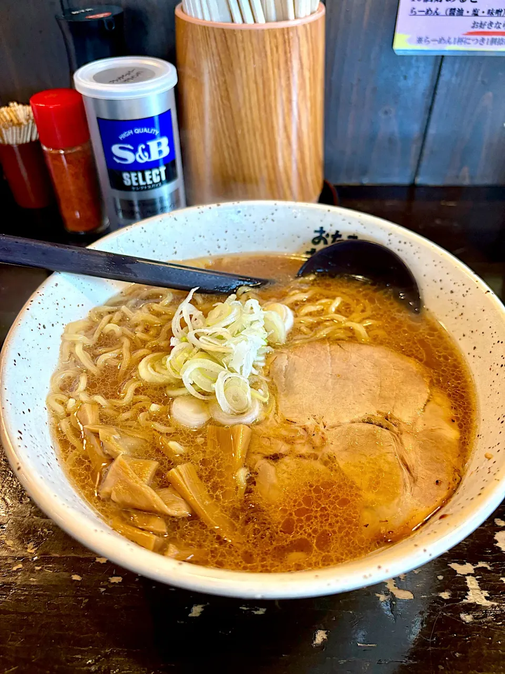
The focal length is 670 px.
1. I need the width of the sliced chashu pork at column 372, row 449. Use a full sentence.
To fit around the sliced chashu pork at column 372, row 449, the fingers should spread 8.2 centimetres.
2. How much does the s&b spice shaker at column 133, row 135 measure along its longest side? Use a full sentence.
The longest side of the s&b spice shaker at column 133, row 135 is approximately 8.3 centimetres.
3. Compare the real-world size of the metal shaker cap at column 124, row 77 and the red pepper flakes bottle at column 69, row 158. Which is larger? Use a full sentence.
Measured along its longest side, the larger of the metal shaker cap at column 124, row 77 and the red pepper flakes bottle at column 69, row 158 is the red pepper flakes bottle.
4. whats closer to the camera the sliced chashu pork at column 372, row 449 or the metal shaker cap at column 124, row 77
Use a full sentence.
Between the sliced chashu pork at column 372, row 449 and the metal shaker cap at column 124, row 77, the one more in the foreground is the sliced chashu pork.
